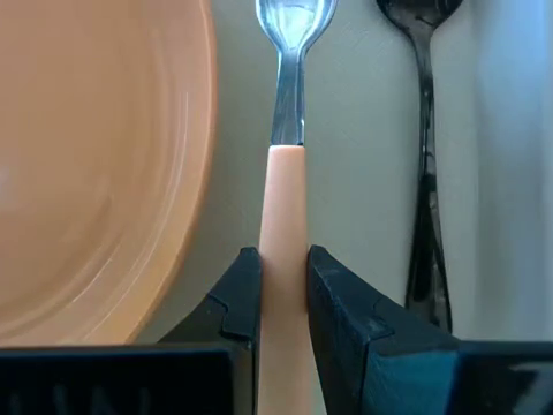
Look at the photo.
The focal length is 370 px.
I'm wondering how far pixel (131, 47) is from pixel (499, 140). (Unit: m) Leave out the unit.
0.15

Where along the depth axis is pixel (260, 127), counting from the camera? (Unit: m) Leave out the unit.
0.15

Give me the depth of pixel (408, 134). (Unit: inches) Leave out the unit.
6

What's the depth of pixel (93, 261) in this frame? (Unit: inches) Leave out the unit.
5

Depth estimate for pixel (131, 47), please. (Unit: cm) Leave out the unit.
14

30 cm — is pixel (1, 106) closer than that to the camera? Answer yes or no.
Yes.

